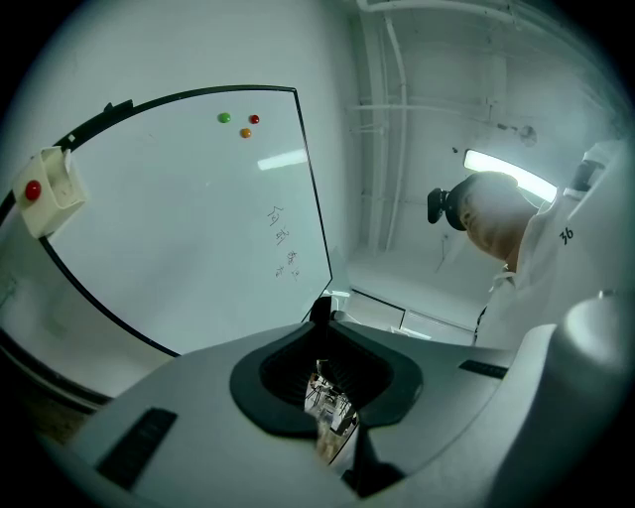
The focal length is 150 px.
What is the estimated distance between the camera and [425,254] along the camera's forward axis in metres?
2.55

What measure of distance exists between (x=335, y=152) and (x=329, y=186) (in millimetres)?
368

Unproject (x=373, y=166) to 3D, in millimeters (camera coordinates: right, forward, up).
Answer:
(826, 2003, 1299)

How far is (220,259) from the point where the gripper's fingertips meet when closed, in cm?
44.4

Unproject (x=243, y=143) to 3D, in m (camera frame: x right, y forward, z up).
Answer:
(-0.231, 0.372, 0.335)

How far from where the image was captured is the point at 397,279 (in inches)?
94.57

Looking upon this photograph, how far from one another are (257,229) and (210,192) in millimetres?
202

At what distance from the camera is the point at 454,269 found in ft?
7.30

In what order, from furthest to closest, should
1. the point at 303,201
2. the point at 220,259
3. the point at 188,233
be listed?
the point at 303,201, the point at 220,259, the point at 188,233

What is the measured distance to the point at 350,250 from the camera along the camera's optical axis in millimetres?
2783

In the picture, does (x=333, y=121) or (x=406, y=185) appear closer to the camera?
(x=333, y=121)

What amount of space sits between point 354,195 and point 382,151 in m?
0.80

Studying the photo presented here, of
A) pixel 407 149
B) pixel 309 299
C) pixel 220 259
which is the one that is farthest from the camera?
pixel 407 149

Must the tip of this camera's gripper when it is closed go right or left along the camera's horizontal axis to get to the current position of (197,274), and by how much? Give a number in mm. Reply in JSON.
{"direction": "left", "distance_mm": 360}

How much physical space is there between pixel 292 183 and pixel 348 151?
146.5 centimetres

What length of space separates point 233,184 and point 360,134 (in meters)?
2.13

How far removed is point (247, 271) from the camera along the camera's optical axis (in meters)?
0.52

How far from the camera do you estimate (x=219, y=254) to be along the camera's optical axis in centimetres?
41.5

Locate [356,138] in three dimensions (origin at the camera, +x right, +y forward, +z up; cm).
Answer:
(50.0, 166.5, 150.3)

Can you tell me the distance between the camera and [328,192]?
1526 mm

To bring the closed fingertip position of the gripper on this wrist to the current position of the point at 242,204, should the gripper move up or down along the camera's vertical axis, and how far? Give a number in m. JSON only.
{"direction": "up", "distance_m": 0.206}

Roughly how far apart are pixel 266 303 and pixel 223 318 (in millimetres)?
204

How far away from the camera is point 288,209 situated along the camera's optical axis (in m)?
0.61

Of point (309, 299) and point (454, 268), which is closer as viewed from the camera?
point (309, 299)

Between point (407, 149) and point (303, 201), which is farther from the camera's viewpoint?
point (407, 149)

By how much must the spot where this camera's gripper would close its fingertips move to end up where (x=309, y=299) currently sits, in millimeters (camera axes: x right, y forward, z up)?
(-72, 850, -258)

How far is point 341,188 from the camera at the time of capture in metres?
1.75
